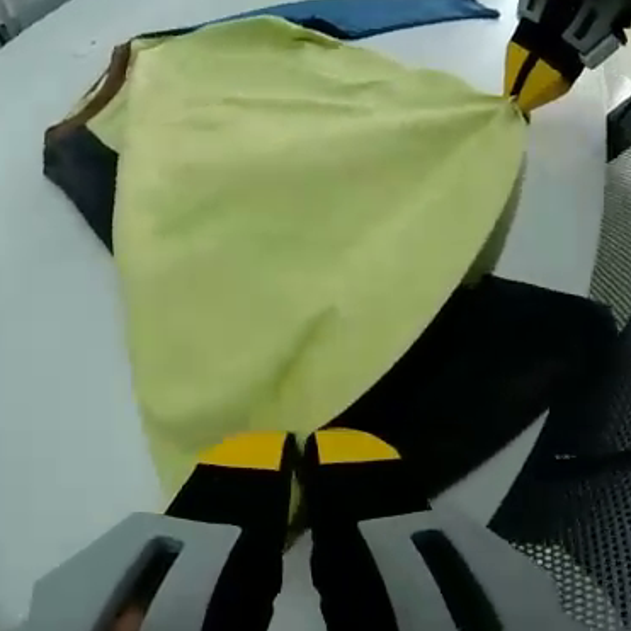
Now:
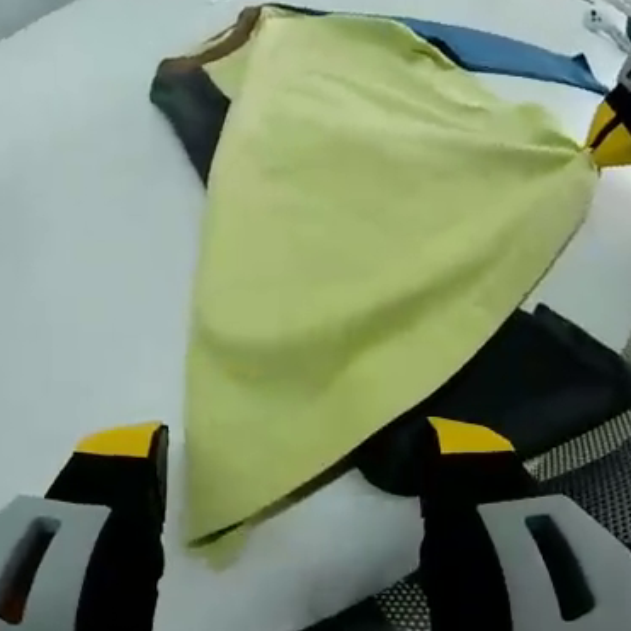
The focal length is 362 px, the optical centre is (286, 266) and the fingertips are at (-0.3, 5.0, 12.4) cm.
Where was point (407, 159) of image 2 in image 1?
[315, 162]
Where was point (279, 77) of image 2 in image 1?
[163, 111]
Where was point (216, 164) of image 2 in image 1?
[118, 226]
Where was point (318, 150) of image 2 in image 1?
[225, 180]
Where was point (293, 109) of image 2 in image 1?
[185, 142]
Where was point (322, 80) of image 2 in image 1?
[207, 101]
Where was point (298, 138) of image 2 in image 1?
[197, 173]
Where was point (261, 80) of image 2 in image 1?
[145, 121]
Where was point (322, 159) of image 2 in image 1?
[231, 188]
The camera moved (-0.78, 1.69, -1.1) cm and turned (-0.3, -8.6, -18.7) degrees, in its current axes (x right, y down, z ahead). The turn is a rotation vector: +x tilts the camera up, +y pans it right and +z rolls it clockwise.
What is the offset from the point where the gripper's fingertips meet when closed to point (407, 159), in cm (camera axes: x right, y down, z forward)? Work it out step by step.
In image 1: (315, 162)
Lens distortion: too large to triangulate
Depth by eye ≈ 20.3 cm
Right of the camera ≈ 7.3 cm
Down from the camera ≈ -6.5 cm
From the fingertips = (right, down, depth) - fingertips = (7.3, -6.5, 20.3) - (-0.3, 5.0, 12.4) = (7.6, -11.5, 7.9) cm
Is that point where the fingertips would close? no
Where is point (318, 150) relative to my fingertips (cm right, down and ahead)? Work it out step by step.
In image 1: (225, 180)
Lens distortion: too large to triangulate
Depth by eye ≈ 20.5 cm
Right of the camera ≈ 1.9 cm
Down from the camera ≈ -6.8 cm
From the fingertips = (right, down, depth) - fingertips = (1.9, -6.8, 20.5) - (-0.3, 5.0, 12.4) = (2.2, -11.8, 8.1) cm
Is that point where the fingertips would close? no
